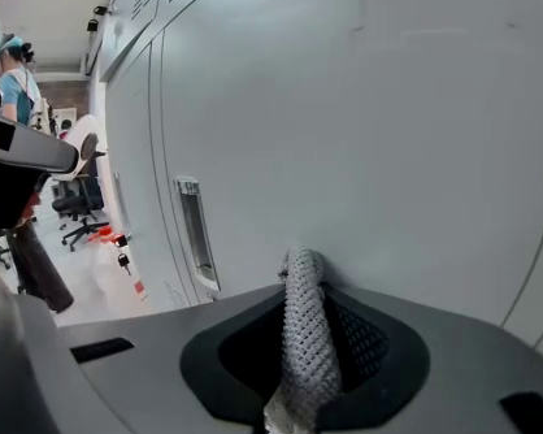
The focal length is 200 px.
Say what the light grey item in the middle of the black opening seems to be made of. Knitted or woven fabric
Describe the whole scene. A grey device with a black-rimmed opening fills the foreground, with a textured light grey item standing in the opening. Behind it is a wall of pale grey cabinets with a recessed handle. At the far left, a person in a teal top and an office chair can be seen in a bright room.
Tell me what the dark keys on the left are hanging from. The cabinet doors
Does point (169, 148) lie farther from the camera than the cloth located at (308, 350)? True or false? true
